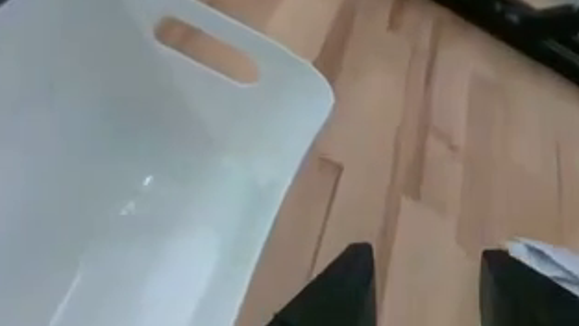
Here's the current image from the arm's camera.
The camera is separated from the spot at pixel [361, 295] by eight centimetres.
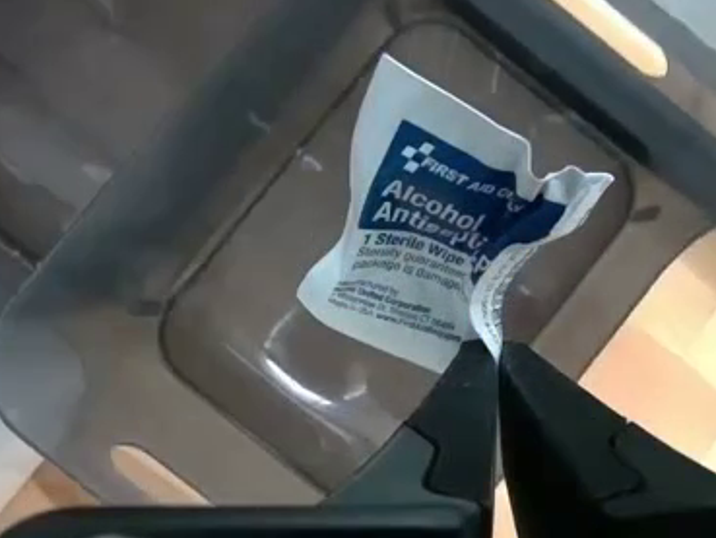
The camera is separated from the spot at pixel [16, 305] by eighteen centimetres.
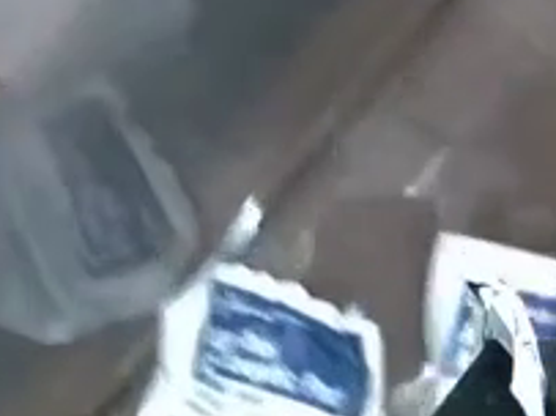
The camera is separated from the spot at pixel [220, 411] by seventeen centimetres.
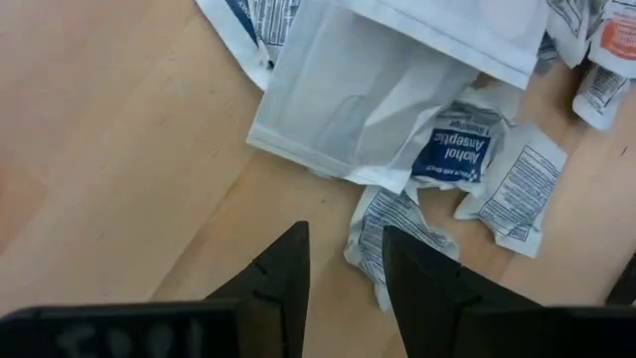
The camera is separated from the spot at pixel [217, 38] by eleven centimetres.
